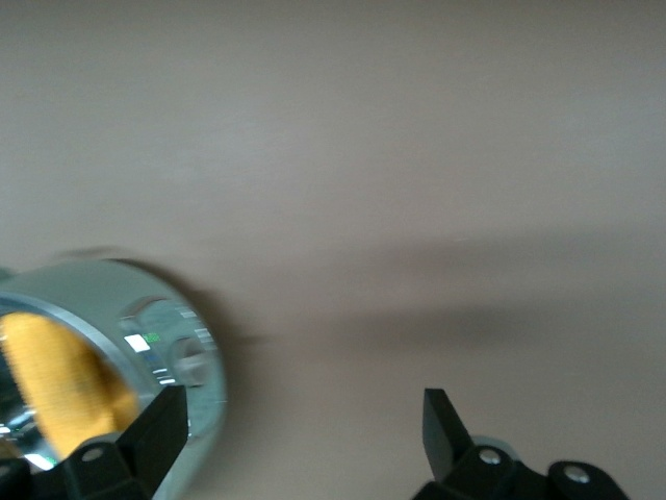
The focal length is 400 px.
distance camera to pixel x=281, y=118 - 37.6 cm
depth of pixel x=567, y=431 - 39.9 cm
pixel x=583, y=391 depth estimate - 39.2 cm
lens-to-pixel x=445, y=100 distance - 36.4 cm
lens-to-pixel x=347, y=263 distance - 39.1 cm
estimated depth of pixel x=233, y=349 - 41.1 cm
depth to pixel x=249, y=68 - 37.2 cm
